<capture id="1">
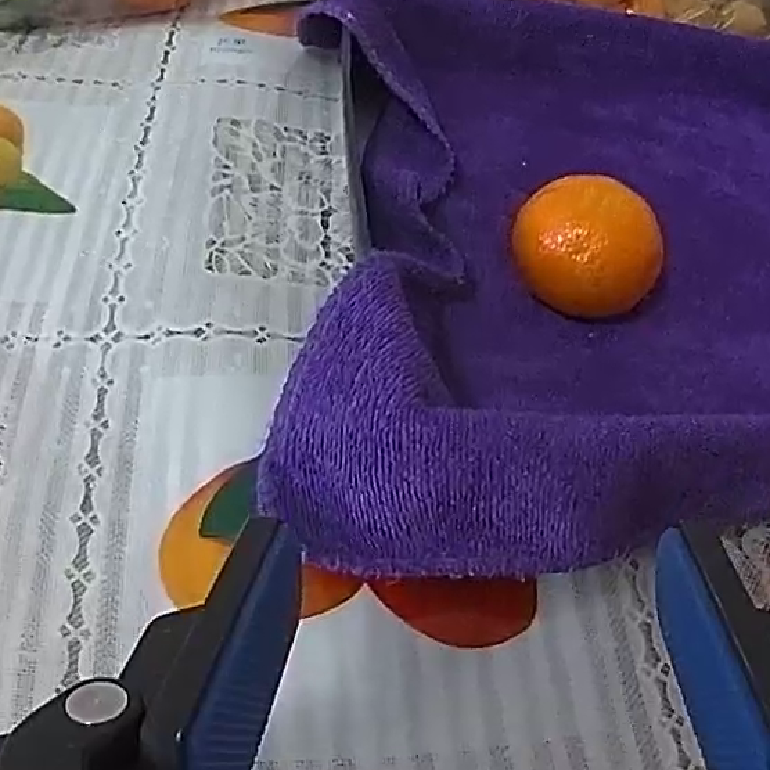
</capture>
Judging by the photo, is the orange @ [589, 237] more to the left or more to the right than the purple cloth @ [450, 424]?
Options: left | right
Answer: right
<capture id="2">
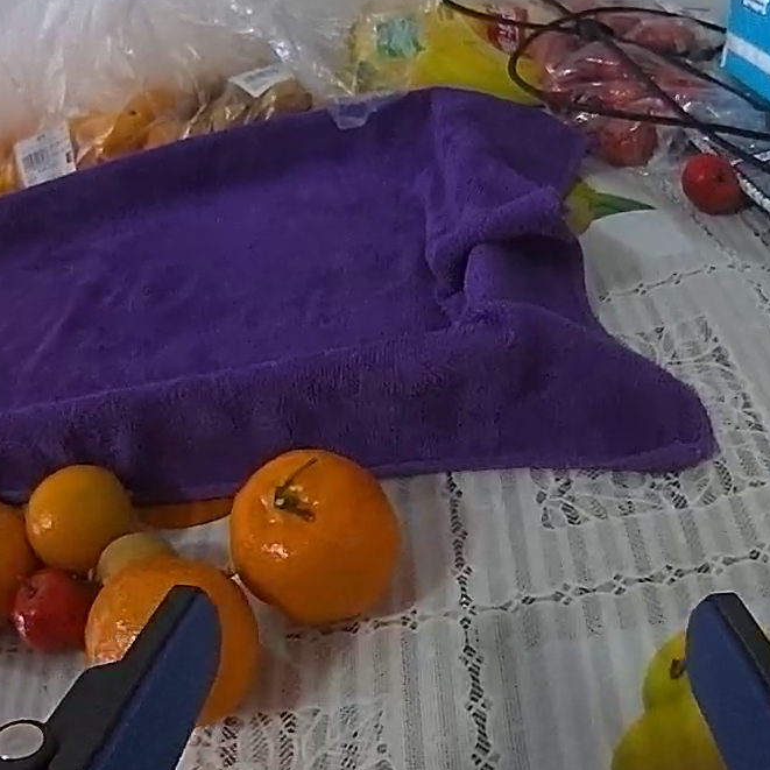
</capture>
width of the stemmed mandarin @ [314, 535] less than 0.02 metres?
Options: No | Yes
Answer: No
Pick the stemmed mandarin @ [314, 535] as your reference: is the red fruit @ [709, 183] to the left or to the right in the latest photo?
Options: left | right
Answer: right
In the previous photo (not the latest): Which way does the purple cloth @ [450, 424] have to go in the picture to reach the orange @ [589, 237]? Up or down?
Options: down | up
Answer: up
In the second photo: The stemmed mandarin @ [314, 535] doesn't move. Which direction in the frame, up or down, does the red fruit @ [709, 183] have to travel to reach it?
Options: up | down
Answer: down
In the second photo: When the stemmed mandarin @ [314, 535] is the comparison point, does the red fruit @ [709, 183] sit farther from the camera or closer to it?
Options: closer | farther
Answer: farther
